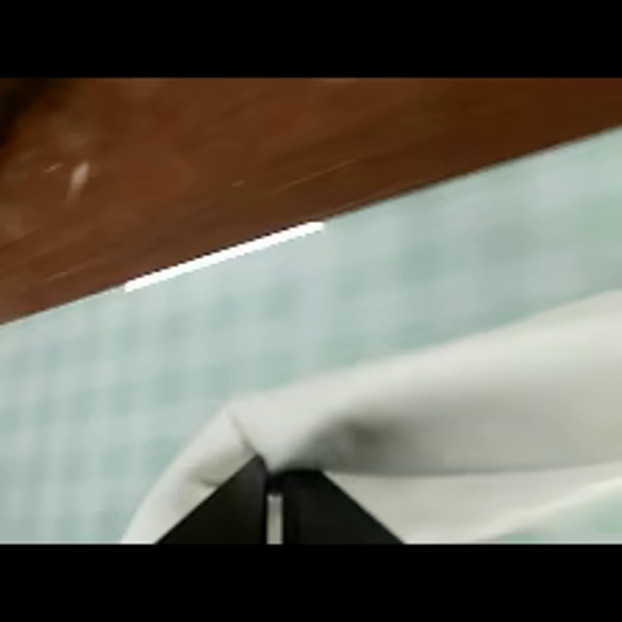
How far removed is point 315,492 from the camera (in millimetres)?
158

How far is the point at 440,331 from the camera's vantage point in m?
0.58

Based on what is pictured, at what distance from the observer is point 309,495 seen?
0.16 meters

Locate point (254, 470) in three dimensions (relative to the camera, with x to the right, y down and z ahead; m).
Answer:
(-0.004, 0.034, 0.175)

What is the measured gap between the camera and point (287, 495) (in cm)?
17.4

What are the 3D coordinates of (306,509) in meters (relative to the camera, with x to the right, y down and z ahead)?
(0.009, 0.039, 0.151)

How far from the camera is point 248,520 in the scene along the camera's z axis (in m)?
0.14

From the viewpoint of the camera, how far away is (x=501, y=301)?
55.7cm

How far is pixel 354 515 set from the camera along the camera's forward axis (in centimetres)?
14.5

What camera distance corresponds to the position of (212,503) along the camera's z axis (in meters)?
0.15

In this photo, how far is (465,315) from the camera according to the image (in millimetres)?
573
